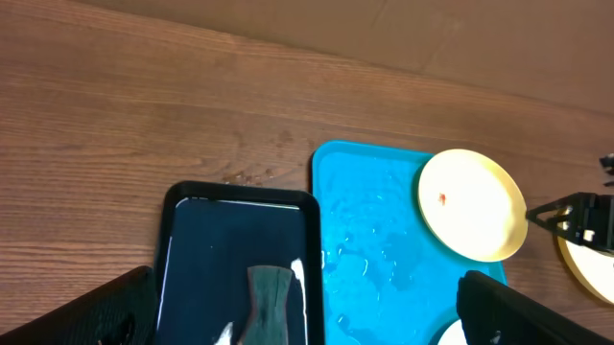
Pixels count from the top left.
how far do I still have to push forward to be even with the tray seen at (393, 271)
~0.257 metres
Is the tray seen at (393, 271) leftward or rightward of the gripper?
right
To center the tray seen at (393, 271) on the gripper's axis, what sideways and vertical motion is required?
right 0.119 metres; down 0.241 metres
